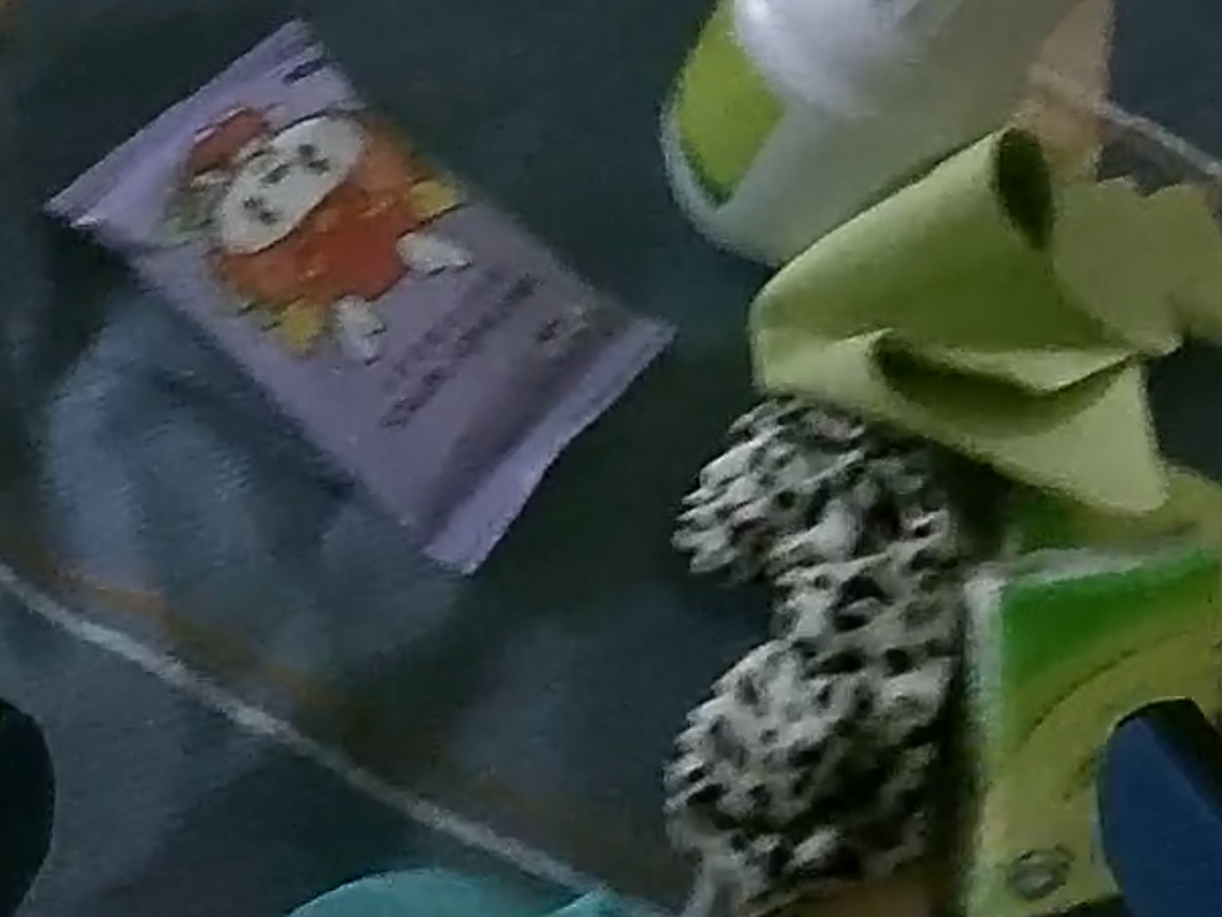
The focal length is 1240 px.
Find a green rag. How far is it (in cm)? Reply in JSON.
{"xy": [994, 310], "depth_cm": 21.3}
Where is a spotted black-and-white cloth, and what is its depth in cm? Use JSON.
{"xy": [802, 778], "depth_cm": 18.0}
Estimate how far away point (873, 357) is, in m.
0.190
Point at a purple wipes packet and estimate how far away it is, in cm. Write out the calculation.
Pixel: (397, 320)
Edges: (261, 387), (444, 173)
Apparent size = sqrt((444 - 261)**2 + (387 - 173)**2) = 282 px
Actual size ~ 5.1 cm
Distance = focal length * actual size / apparent size = 1240 * 5.1 / 282 = 22.4 cm
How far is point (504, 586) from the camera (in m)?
0.209
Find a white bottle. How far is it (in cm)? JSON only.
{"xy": [881, 19], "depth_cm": 18.8}
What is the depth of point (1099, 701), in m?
0.185
